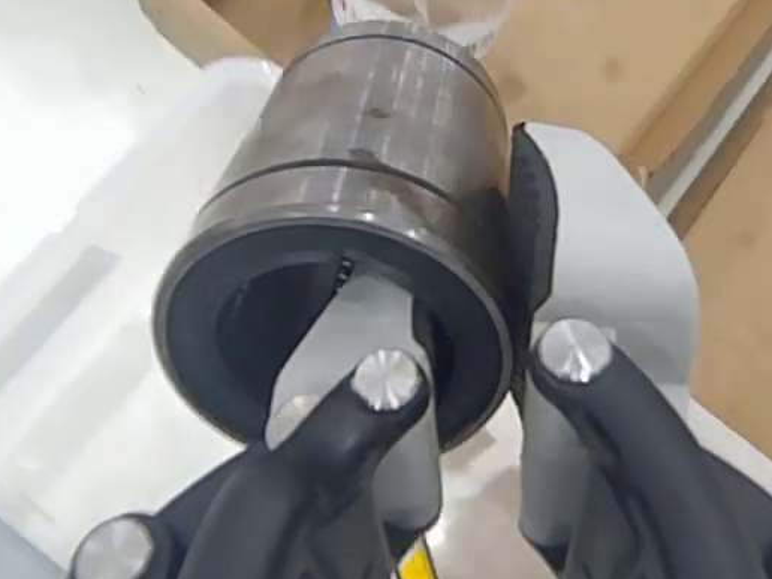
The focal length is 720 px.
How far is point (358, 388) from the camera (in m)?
0.085
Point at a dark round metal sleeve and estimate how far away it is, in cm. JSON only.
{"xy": [344, 229], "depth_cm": 10.2}
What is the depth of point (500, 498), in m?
0.310
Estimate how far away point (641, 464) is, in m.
0.076
